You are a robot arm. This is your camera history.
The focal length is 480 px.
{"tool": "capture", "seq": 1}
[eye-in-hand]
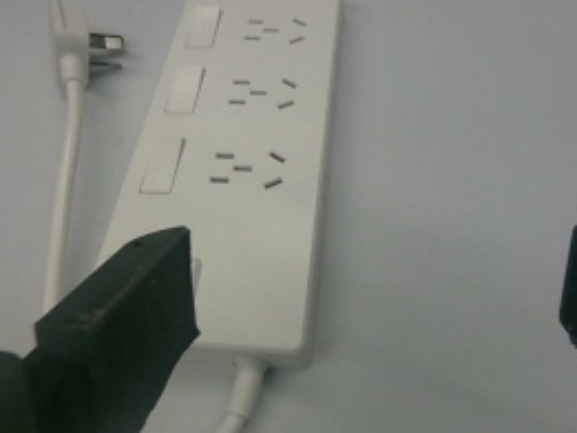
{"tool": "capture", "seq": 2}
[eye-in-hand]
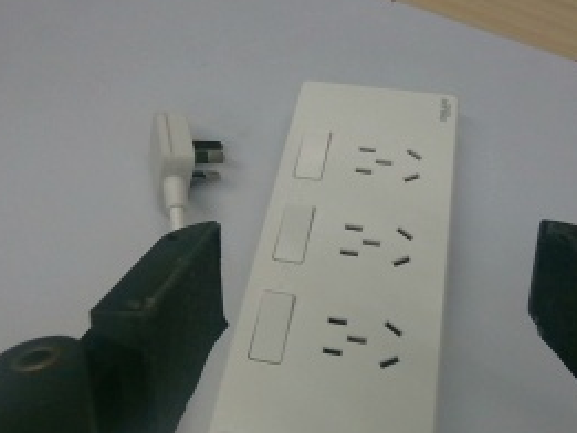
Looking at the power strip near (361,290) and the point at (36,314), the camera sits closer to the power strip near (361,290).
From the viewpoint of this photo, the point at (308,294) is 20.5 cm away.
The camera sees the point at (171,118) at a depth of 25.2 cm.
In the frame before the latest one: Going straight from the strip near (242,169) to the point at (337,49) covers 9.2 cm.
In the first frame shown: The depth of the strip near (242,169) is 21.1 cm.
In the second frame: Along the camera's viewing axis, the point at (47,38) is 34.6 cm out.
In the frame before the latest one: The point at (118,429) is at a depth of 7.3 cm.
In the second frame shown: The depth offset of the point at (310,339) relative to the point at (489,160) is -5.7 cm.
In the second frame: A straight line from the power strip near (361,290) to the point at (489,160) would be 11.2 cm long.
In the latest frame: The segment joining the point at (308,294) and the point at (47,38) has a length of 27.2 cm.
